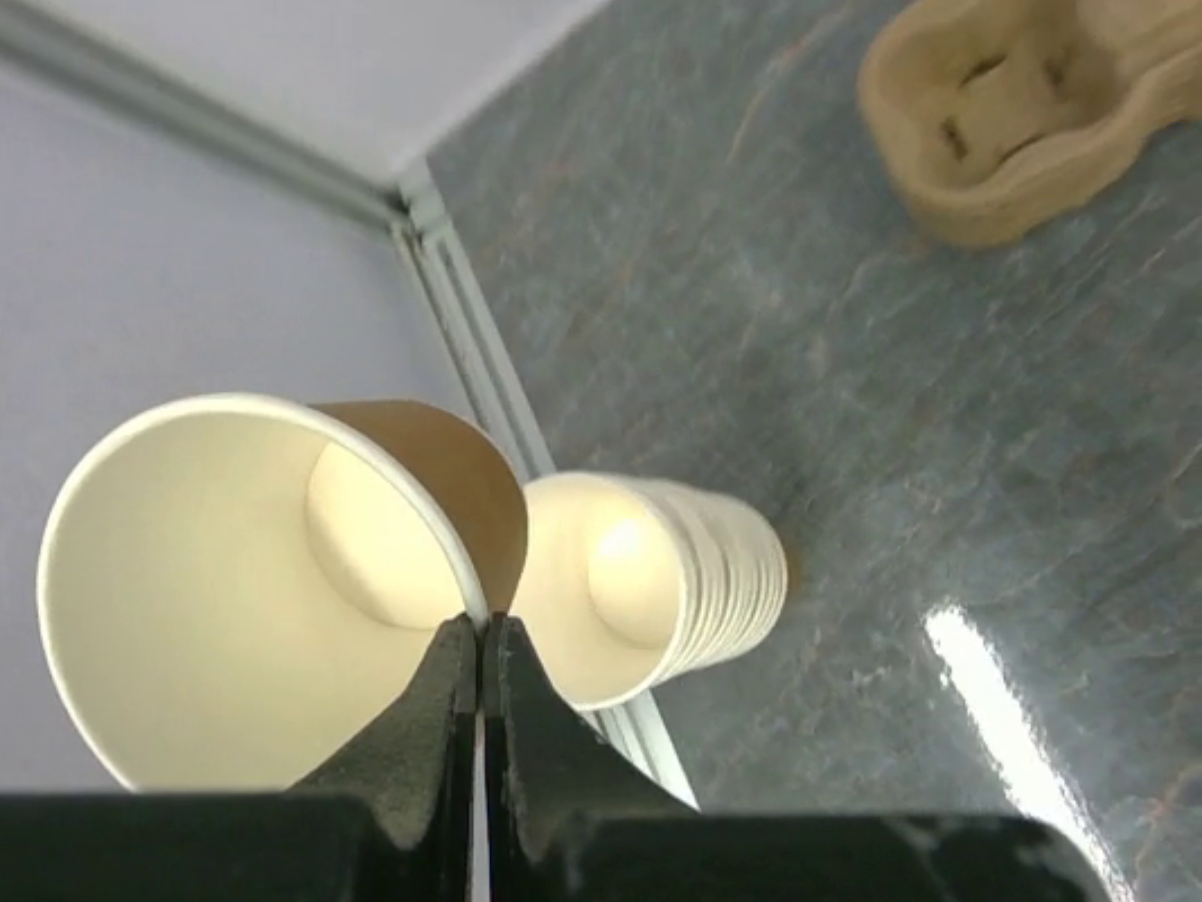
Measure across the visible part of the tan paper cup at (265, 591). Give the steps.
Physical size ≈ 8.8 cm
Edge pixels: (39, 591), (513, 591)
Size in the image = 513 - 39 = 474 px
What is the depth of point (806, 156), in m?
0.534
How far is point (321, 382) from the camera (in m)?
0.568
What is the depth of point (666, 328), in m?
0.580
